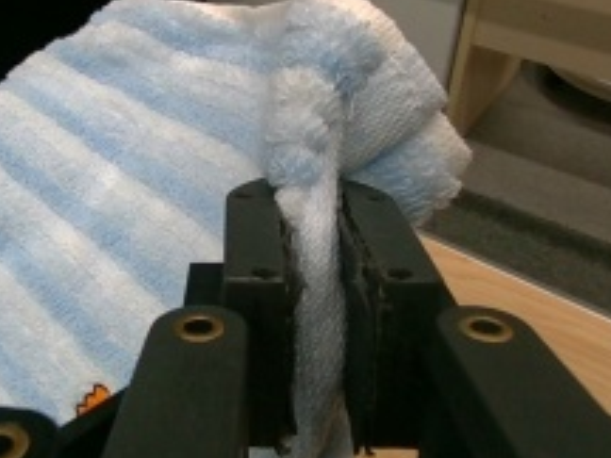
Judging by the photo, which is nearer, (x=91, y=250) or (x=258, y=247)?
(x=258, y=247)

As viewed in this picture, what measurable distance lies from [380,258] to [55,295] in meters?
0.075

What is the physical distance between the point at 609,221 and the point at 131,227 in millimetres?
1456

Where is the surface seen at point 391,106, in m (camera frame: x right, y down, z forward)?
(0.018, -0.026, 0.128)

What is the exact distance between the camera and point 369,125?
0.126m

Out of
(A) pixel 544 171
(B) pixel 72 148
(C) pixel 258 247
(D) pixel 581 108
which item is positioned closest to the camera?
(C) pixel 258 247

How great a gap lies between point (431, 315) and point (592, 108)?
1883 millimetres

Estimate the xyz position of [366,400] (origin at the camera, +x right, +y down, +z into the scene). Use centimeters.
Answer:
(0.8, 2.3, 8.4)

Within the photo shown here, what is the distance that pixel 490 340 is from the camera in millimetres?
71

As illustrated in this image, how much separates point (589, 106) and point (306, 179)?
73.66 inches

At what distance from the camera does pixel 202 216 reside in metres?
0.135

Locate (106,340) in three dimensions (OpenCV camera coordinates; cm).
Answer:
(-3.8, 2.1, 11.5)

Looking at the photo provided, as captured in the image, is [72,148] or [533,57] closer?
[72,148]

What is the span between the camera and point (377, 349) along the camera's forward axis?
3.18 inches

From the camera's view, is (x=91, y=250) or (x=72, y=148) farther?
(x=72, y=148)

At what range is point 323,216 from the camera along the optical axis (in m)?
0.100

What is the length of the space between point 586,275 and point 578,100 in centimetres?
70.3

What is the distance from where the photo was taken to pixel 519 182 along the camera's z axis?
150.4 cm

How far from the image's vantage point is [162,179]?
0.468ft

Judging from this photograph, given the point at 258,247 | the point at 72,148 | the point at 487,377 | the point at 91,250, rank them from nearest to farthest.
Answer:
the point at 487,377 < the point at 258,247 < the point at 91,250 < the point at 72,148

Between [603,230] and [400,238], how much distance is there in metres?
1.442

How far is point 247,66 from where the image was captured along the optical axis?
162 mm

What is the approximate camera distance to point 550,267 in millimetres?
1314
